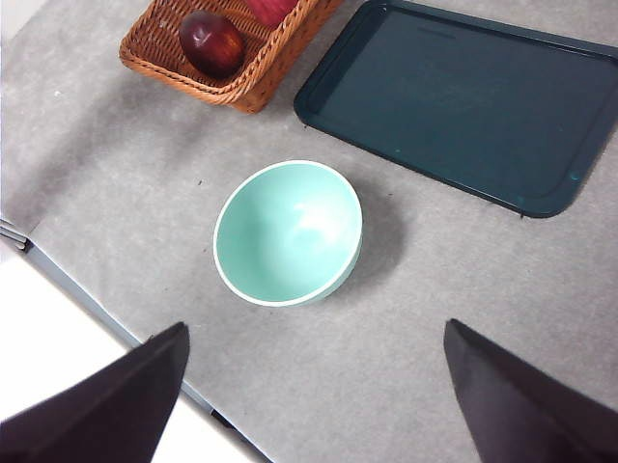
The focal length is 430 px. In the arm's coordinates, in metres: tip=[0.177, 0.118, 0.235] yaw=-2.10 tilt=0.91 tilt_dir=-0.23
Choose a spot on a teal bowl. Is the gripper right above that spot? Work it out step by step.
Teal bowl: at (288, 232)
Going straight down, the gripper lands at: (421, 409)
Error right in the image ≈ -0.100 m
Error up in the image ≈ 0.145 m
Image right, in the arm's axes = (cos(yaw), sin(yaw)) = (cos(-2.10), sin(-2.10)) = (-0.505, -0.863)
Image up, in the arm's axes = (-sin(yaw), cos(yaw)) = (0.863, -0.505)
Move = error right · image right + error up · image up = -0.100 · (-0.505, -0.863) + 0.145 · (0.863, -0.505) = (0.176, 0.013) m
Target = tip + move = (0.177, 0.118) + (0.176, 0.013) = (0.353, 0.131) m
Length of the move = √(0.176² + 0.013²) = 0.176 m
Lined up (within 0.02 m)? 0.176 ≥ 0.02, so no
